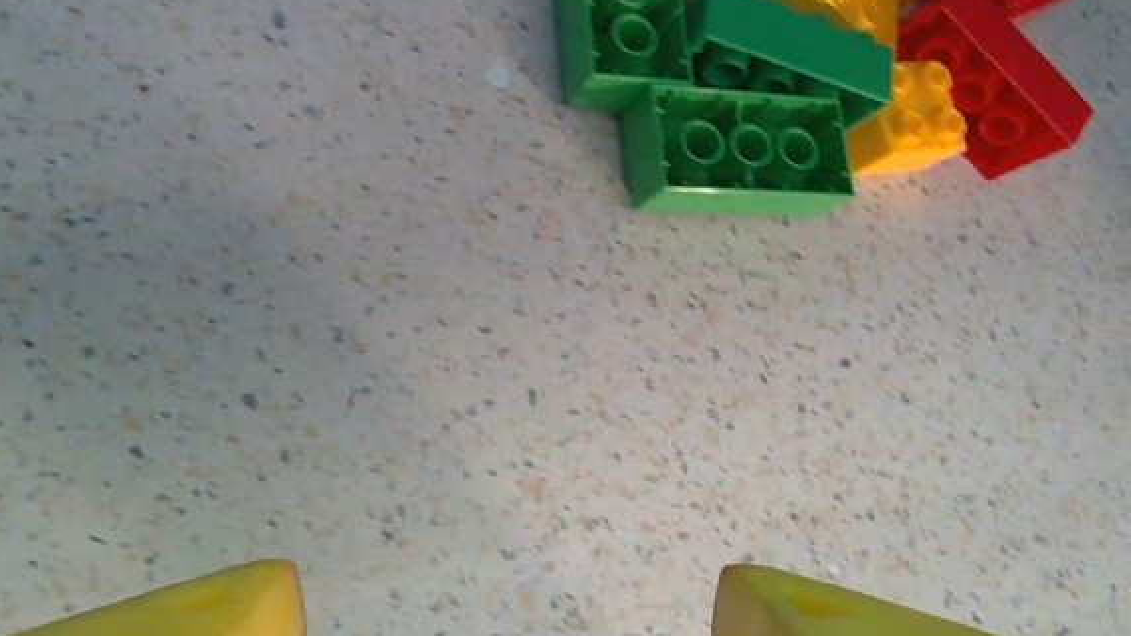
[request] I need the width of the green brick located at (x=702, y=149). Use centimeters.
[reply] 3.6 centimeters
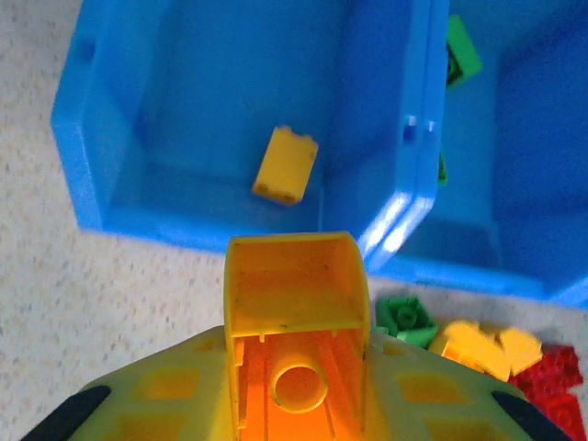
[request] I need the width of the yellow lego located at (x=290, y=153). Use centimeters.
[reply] 3.2 centimeters
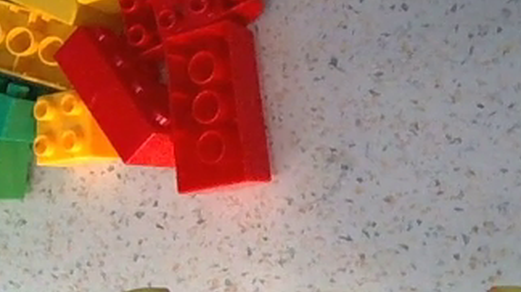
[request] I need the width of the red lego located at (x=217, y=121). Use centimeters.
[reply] 3.6 centimeters
